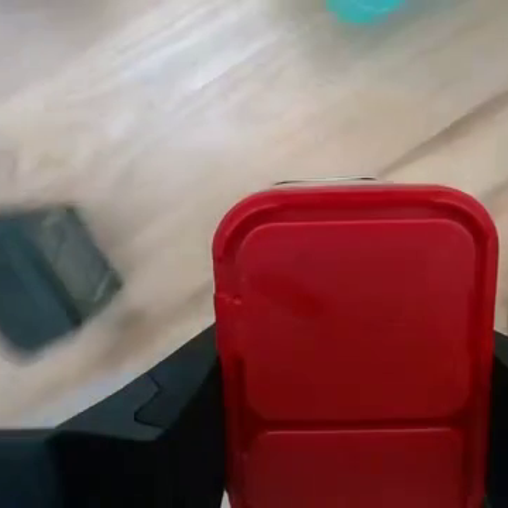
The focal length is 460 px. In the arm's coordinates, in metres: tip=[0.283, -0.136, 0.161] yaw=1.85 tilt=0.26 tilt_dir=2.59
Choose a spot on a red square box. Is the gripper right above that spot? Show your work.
Red square box: at (356, 352)
Going straight down, the gripper lands at: (338, 338)
Error right in the image ≈ -0.006 m (measured parallel to the ground, though from here the point appears right of the landing spot)
Error up in the image ≈ 0.008 m (measured parallel to the ground, though from here the point appears below the landing spot)
Image right, in the arm's axes = (cos(yaw), sin(yaw)) = (cos(1.85), sin(1.85)) = (-0.276, 0.961)
Image up, in the arm's axes = (-sin(yaw), cos(yaw)) = (-0.961, -0.276)
Move = error right × image right + error up × image up = -0.006 × (-0.276, 0.961) + 0.008 × (-0.961, -0.276) = (-0.006, -0.008) m
Target = tip + move = (0.283, -0.136) + (-0.006, -0.008) = (0.277, -0.144) m
Distance to move = √((-0.006)² + (-0.008)²) = 0.010 m
Lined up (within 0.02 m)? 0.010 < 0.02, so yes
